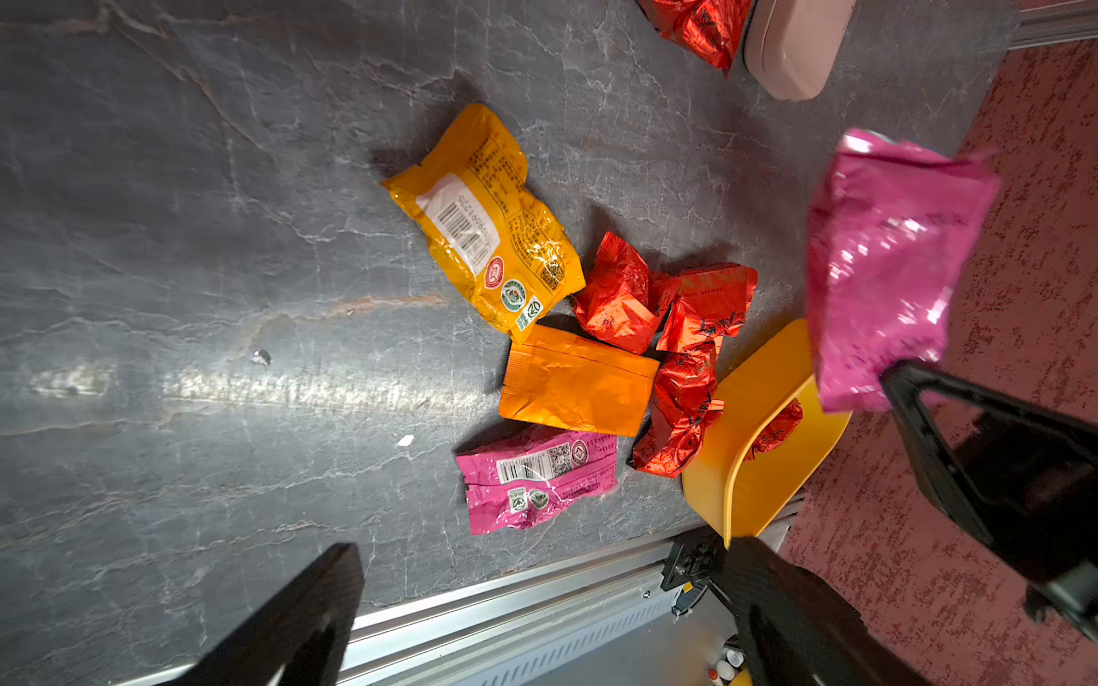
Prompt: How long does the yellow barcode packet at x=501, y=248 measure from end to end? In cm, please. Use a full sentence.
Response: The longest measurement of the yellow barcode packet at x=501, y=248 is around 9.0 centimeters.

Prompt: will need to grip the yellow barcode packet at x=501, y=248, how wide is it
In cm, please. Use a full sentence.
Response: From the image, the width of the yellow barcode packet at x=501, y=248 is estimated at 5.4 centimeters.

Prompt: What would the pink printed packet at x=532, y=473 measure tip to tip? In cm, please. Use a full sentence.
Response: The real-world length of the pink printed packet at x=532, y=473 comes to approximately 10.8 centimeters.

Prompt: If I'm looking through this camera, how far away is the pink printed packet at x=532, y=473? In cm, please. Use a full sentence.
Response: The pink printed packet at x=532, y=473 has a depth from the camera of 23.3 centimeters.

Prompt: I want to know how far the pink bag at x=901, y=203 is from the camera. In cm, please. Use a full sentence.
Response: The estimated depth of the pink bag at x=901, y=203 from the camera is 16.4 centimeters.

